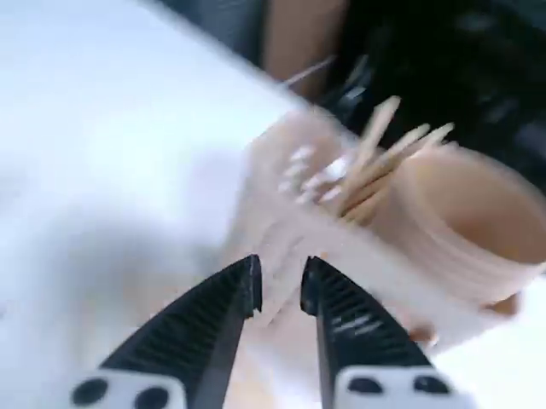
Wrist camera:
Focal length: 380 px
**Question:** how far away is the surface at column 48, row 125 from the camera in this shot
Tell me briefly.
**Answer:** The camera is 36.4cm from the surface at column 48, row 125.

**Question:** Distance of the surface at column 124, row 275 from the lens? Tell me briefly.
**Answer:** It's 30.0cm away.

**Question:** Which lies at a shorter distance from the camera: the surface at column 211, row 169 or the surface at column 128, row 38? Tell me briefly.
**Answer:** That would be the surface at column 211, row 169.

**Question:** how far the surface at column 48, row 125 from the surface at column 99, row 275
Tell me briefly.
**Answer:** approx 16.8cm

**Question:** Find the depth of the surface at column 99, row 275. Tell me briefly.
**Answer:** Approximately 29.4cm.

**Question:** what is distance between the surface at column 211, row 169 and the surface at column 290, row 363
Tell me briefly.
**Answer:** About 19.7cm apart.

